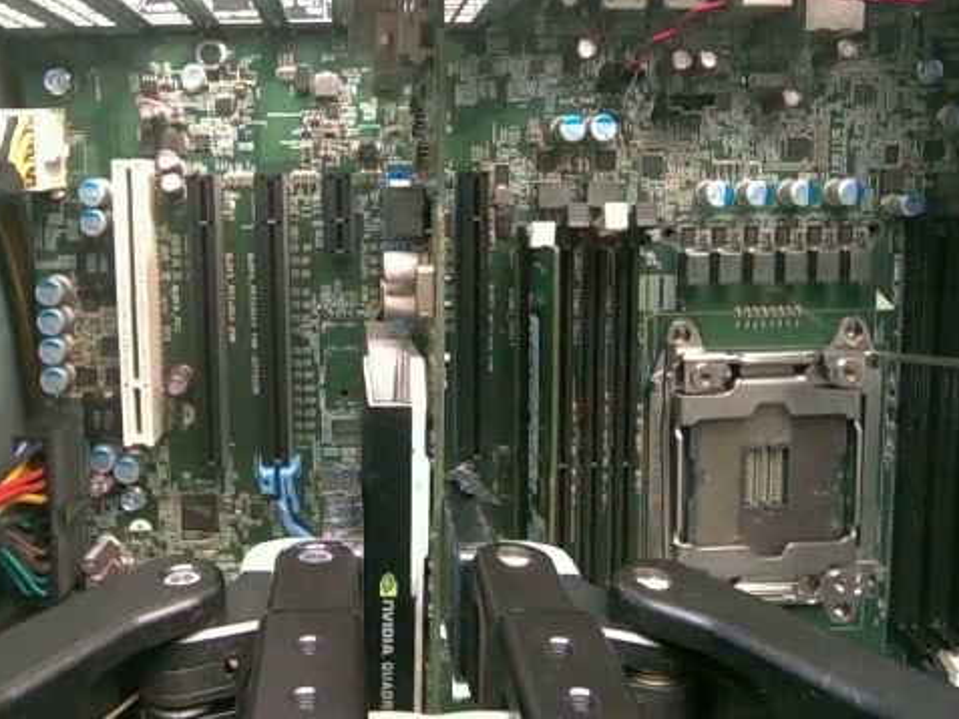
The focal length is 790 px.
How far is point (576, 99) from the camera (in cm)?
24.4
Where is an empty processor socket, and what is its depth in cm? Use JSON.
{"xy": [766, 456], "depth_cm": 25.3}
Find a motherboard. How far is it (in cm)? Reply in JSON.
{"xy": [728, 75], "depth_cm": 24.3}
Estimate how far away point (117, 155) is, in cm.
24.3
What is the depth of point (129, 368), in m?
0.24
